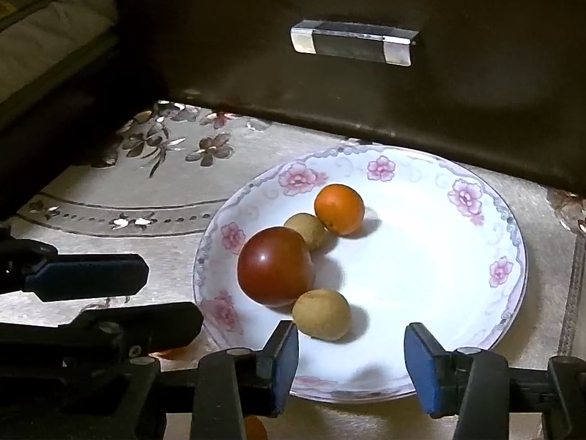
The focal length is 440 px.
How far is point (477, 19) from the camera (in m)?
0.242
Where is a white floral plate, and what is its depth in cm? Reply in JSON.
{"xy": [436, 256], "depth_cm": 25.4}
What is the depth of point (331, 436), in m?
0.189
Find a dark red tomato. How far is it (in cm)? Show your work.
Location: (274, 266)
Endpoints: (260, 231), (287, 303)
Apparent size = √((287 - 260)² + (303 - 231)²) = 77 px
Physical size ≈ 3.9 cm
Distance = focal length · physical size / apparent size = 440 · 3.9 / 77 = 22.3 cm
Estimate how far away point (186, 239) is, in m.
0.290
